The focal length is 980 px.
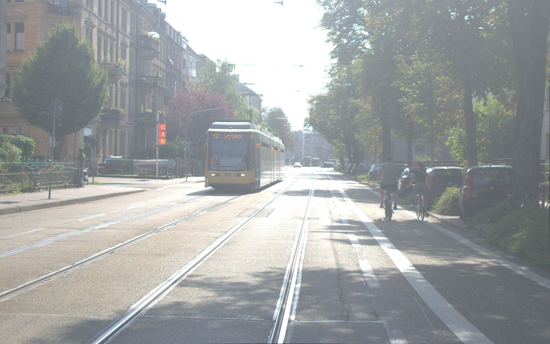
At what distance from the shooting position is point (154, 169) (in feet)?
259

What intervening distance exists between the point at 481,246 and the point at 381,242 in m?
1.95

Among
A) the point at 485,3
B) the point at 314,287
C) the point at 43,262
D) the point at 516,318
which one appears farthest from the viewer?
the point at 485,3

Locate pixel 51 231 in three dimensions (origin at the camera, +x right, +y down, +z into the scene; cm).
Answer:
(-461, 129, 2042)

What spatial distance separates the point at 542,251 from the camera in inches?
622

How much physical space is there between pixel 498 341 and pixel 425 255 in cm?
812

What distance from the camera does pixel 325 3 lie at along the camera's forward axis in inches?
2464

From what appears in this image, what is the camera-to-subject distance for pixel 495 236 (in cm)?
2035

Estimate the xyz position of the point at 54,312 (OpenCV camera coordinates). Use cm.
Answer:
(-217, 142, 972)

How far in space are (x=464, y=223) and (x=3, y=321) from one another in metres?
18.8

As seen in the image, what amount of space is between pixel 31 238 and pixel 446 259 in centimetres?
779

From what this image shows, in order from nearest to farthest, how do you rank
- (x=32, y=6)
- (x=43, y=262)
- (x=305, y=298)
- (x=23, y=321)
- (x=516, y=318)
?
(x=23, y=321) < (x=516, y=318) < (x=305, y=298) < (x=43, y=262) < (x=32, y=6)

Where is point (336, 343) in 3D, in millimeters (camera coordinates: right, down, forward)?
(534, 1476, 8321)

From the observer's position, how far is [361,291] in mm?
11633

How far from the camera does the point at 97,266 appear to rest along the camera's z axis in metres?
14.1

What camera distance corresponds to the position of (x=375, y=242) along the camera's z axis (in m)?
19.2

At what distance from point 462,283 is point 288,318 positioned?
3670 millimetres

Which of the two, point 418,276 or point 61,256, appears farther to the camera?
point 61,256

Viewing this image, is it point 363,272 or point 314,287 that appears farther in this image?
point 363,272

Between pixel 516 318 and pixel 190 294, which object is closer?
pixel 516 318

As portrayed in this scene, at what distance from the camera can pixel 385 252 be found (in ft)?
55.8

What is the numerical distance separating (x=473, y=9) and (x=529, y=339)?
68.6 feet

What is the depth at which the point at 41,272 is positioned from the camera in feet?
43.1
